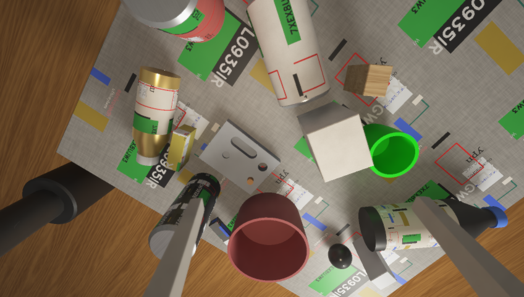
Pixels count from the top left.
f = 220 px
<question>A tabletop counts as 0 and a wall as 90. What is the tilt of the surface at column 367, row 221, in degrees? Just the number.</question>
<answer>90</answer>
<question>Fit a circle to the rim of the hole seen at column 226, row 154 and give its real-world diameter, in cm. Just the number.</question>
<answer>1.2</answer>
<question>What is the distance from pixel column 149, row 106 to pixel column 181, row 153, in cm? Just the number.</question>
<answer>7.3</answer>
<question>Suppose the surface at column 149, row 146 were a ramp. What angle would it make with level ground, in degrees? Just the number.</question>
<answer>32</answer>
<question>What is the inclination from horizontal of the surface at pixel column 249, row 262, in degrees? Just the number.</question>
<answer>86</answer>
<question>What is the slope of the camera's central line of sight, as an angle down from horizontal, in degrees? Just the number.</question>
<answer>70</answer>
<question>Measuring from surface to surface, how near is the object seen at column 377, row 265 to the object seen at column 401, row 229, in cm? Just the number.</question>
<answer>0.6</answer>
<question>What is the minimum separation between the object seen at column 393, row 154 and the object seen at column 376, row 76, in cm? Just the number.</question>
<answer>4.6</answer>
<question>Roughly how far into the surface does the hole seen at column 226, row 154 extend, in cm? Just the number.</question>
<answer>0.4</answer>
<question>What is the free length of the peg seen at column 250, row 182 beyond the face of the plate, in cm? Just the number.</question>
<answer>0.8</answer>
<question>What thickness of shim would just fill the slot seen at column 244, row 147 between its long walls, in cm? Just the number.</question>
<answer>1.5</answer>
